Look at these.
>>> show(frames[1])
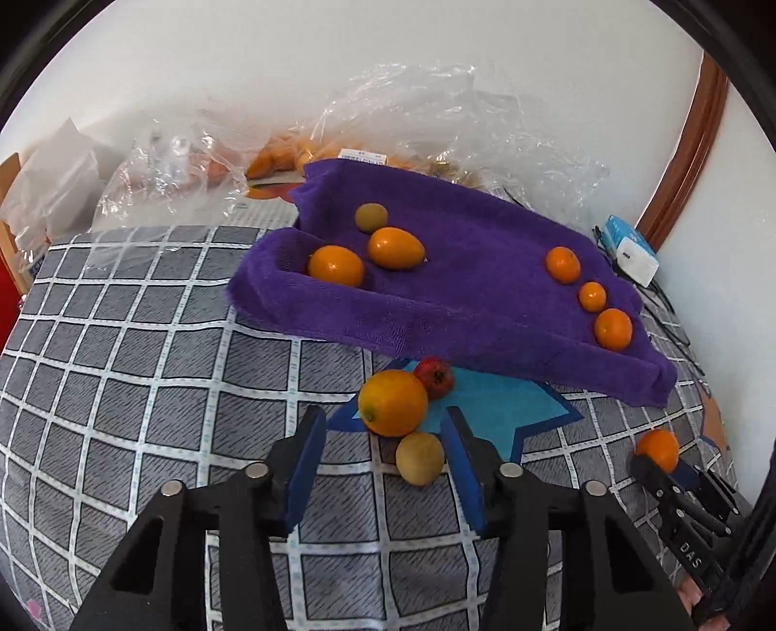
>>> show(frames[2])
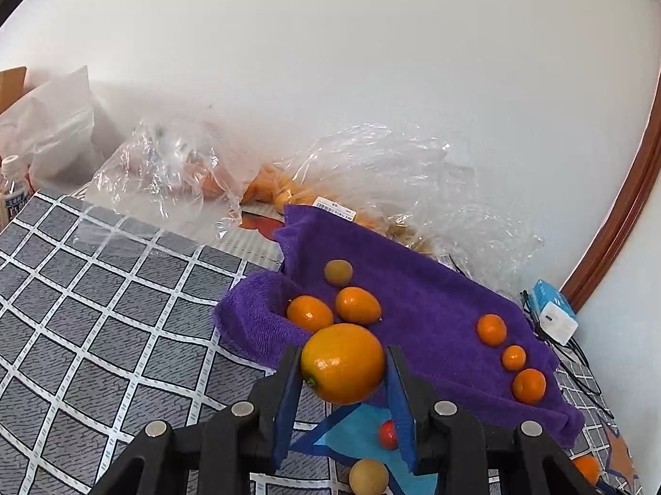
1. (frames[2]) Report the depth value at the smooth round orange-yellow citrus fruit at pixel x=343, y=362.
about 10.2 cm
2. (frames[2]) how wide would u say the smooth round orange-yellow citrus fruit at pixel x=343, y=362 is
about 3.2 cm
